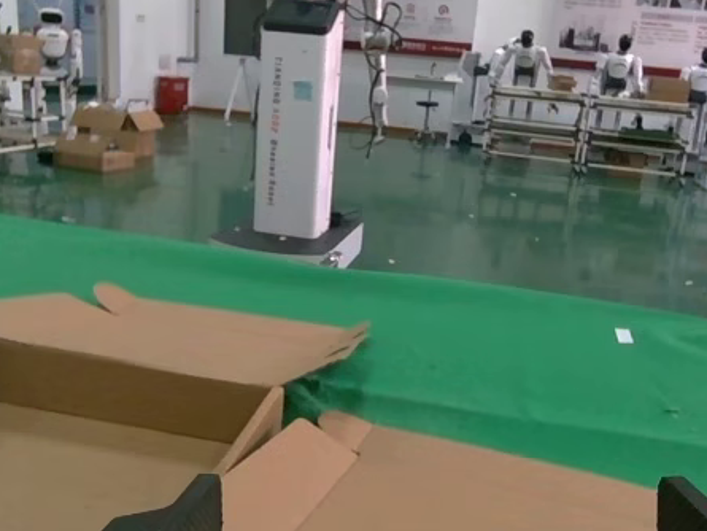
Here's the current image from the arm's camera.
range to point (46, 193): 412 centimetres.
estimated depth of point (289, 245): 262 centimetres.
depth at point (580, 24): 595 centimetres.
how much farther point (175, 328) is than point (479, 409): 11 centimetres.
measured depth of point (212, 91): 706 centimetres.
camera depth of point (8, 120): 506 centimetres.
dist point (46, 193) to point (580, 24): 502 centimetres.
